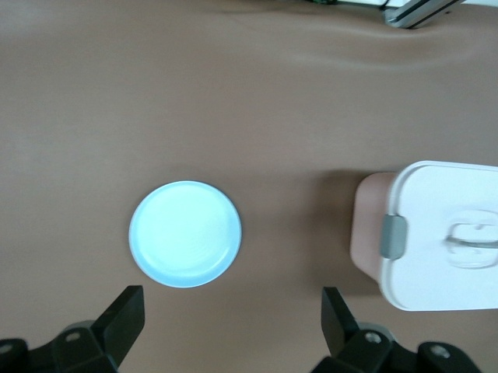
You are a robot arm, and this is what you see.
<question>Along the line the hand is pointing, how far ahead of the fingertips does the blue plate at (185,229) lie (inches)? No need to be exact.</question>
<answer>Looks like 14 in.</answer>
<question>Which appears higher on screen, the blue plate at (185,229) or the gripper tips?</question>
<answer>In the photo, the blue plate at (185,229) appears higher than the gripper tips.</answer>
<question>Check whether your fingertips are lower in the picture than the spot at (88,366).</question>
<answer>No.</answer>
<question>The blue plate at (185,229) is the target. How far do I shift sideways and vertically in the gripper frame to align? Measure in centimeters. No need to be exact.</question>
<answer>Move 11 cm to the left and 4 cm down.</answer>
